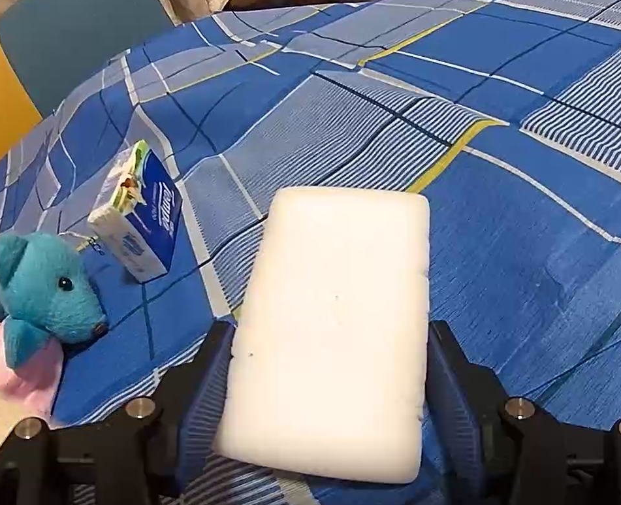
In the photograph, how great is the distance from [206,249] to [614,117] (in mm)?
234

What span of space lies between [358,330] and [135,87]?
43.9 cm

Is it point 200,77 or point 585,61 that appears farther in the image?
point 200,77

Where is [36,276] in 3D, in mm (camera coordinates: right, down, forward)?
(-148, 15, 180)

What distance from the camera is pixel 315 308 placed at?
119 mm

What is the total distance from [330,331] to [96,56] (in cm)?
93.2

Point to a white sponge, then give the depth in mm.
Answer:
[339,290], 121 mm

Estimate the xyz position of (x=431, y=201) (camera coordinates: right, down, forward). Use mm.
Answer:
(52, -22, 168)

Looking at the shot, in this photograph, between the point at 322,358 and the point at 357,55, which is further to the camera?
the point at 357,55

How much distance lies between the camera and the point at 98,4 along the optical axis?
70.9 centimetres

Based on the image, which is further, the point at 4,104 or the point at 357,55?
the point at 4,104

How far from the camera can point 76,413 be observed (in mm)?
172

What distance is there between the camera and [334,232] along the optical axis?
0.438 ft

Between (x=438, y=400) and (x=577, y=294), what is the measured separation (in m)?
0.060

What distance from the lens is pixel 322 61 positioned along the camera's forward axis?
1.087 ft

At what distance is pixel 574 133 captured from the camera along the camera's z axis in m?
0.158

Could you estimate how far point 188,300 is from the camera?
197 millimetres

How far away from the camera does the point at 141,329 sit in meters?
0.197
